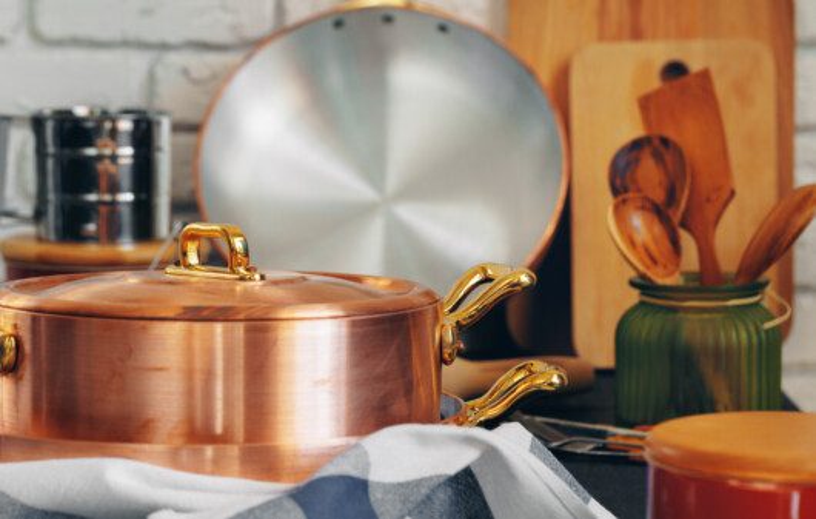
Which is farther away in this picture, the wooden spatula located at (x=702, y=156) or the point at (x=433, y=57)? the point at (x=433, y=57)
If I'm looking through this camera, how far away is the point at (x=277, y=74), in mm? 2071 mm
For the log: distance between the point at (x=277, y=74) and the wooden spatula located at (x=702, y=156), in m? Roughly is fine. 0.51 m
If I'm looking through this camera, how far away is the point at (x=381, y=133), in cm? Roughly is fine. 205 cm
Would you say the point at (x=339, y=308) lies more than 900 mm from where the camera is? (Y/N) Y
